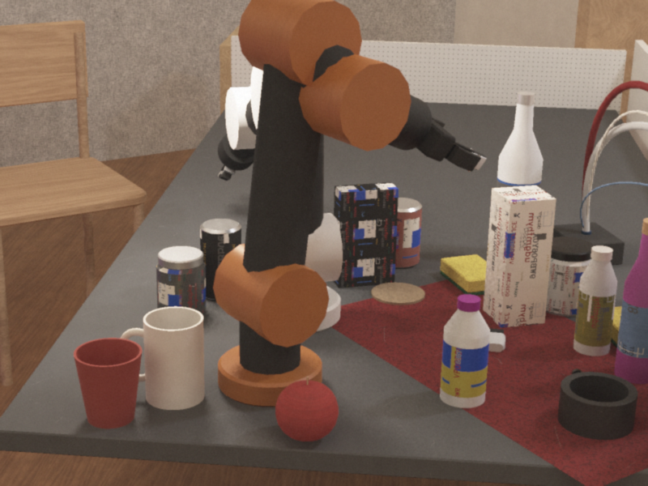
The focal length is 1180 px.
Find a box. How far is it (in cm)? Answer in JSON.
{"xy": [367, 232], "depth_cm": 194.3}
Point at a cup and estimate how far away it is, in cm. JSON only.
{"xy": [108, 381], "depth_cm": 146.8}
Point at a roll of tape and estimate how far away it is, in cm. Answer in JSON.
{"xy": [594, 413], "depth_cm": 149.0}
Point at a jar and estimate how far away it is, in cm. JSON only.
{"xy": [181, 279], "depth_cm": 179.4}
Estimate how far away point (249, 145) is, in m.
2.03
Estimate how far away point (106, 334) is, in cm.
176.9
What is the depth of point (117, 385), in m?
1.48
